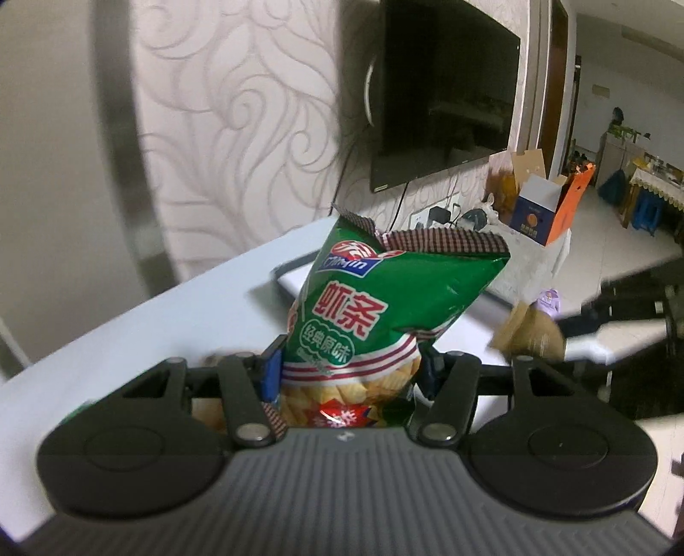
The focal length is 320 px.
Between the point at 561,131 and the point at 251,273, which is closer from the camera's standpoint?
the point at 251,273

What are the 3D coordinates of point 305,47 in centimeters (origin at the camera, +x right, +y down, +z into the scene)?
(-7.8, -40.9, 49.4)

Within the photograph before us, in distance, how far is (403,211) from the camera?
0.96 metres

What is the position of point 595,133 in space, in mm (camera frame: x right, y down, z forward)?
(3751, -1971, 3378)

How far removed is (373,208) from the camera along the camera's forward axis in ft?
2.78

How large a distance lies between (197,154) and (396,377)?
49.1cm

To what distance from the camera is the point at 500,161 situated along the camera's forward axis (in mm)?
1429

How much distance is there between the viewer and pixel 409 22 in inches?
20.66

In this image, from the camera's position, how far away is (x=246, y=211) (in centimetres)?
57.7

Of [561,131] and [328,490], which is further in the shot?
[561,131]

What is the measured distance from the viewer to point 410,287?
0.361ft

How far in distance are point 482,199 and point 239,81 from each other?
4.158 feet

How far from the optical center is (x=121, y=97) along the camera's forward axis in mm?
284

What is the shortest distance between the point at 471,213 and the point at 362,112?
2.689 feet

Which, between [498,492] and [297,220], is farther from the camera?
[297,220]

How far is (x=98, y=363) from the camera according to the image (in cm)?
27.1

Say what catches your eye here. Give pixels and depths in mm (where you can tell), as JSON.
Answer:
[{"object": "green shrimp-chip bag", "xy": [384, 315], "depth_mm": 107}, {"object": "dark tray", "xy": [294, 278]}, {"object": "white table", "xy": [171, 325], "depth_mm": 335}, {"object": "brown wrapped snack", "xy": [529, 333], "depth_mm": 153}]

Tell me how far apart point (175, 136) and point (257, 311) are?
1.008 feet
